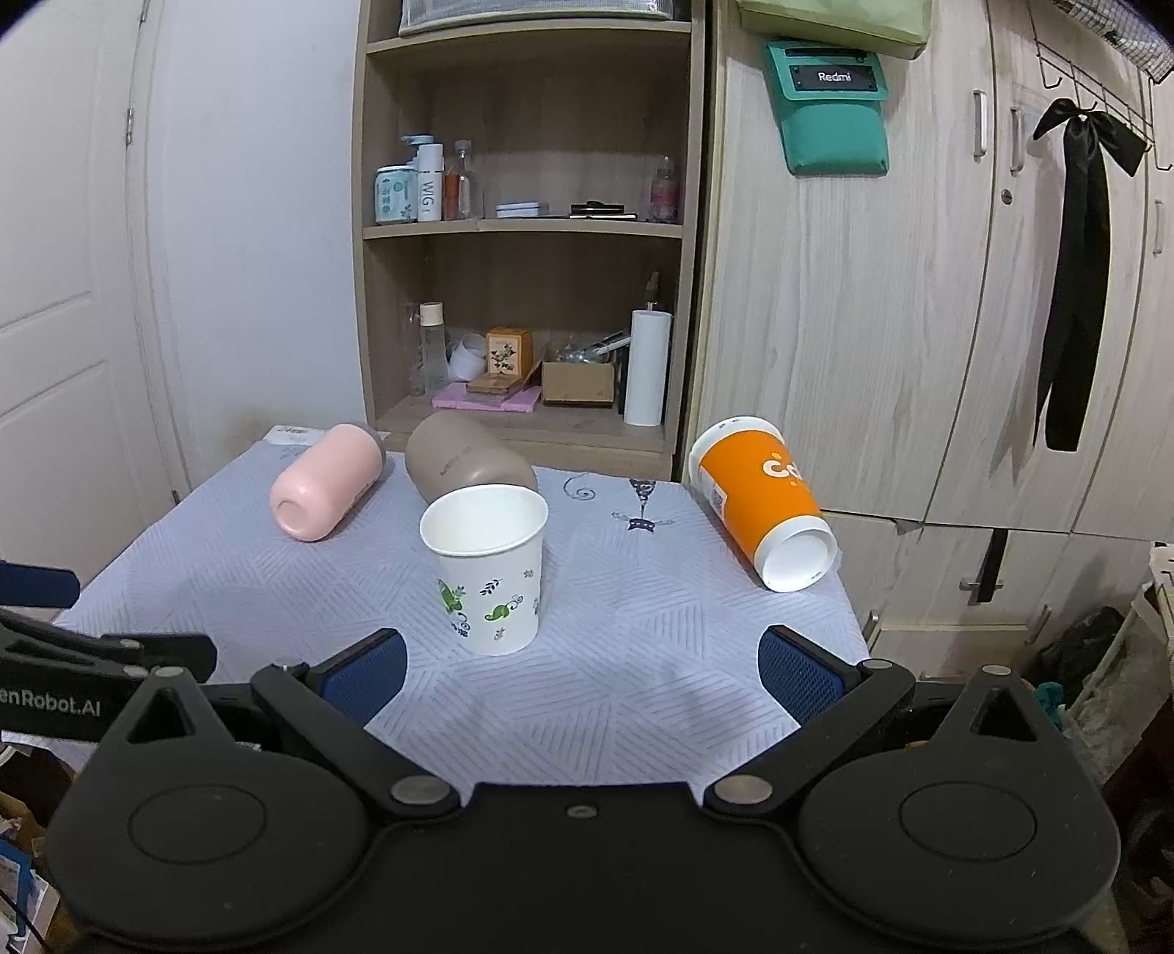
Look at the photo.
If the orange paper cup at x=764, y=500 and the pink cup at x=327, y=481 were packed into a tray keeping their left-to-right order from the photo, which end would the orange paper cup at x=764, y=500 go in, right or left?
Right.
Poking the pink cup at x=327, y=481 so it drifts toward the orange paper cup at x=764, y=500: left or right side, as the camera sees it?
Left.
